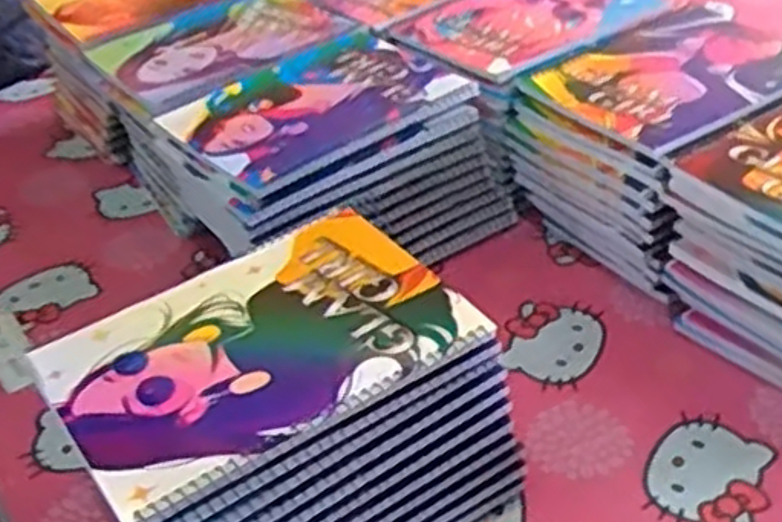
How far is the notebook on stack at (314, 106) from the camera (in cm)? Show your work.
Edges: (154, 122), (475, 86)
Physical size: about 24.6 cm
Size in the image = sqrt((475 - 154)^2 + (122 - 86)^2) = 323 px
Focal length: about 940 px
Depth = focal length * physical size / size in the image = 940 * 24.6 / 323 = 71.6 cm
